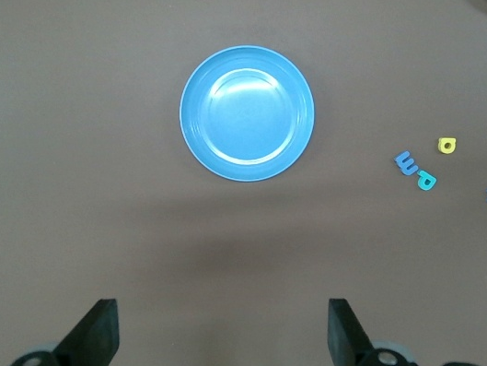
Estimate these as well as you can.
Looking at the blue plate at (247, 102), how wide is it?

19.6 cm

